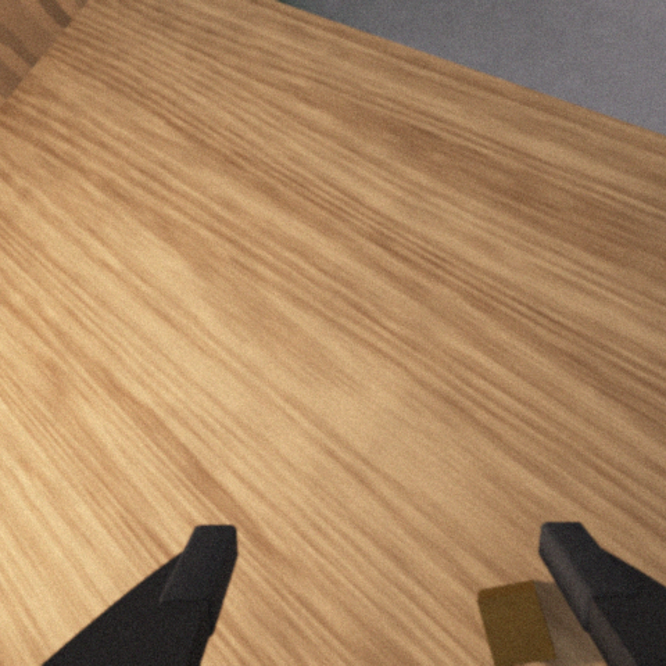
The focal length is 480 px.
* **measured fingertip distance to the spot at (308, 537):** 37.0 centimeters.
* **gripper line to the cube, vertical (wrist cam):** Down by 20.9 centimeters.
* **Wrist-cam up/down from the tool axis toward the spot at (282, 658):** Down.
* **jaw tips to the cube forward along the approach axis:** 19.1 centimeters.
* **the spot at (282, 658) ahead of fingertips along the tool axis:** 25.4 centimeters.
